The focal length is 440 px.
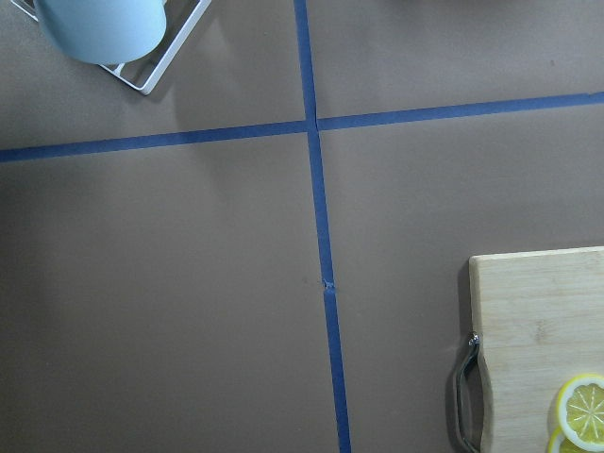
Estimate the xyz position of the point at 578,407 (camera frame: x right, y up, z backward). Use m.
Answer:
(0.225, -0.145, -0.356)

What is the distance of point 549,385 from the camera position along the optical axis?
360 mm

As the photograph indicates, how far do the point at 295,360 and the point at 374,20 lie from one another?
0.290 m

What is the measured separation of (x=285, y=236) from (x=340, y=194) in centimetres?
5.7

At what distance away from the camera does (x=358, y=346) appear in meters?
0.366

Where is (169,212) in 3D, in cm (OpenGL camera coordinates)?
(-11.0, 1.3, -36.2)

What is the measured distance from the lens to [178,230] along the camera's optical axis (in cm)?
36.3

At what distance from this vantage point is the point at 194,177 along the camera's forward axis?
1.190 feet

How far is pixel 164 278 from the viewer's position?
0.362 m

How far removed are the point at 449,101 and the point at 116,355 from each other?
0.347m

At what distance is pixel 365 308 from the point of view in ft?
1.201

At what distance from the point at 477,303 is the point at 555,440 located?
128 mm

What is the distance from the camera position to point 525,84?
36.8cm

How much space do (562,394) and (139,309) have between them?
1.163 feet

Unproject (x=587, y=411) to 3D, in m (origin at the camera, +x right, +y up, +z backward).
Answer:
(0.232, -0.149, -0.355)

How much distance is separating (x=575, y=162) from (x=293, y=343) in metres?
0.282

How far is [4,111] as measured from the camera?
14.13 inches

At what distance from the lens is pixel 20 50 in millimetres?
359
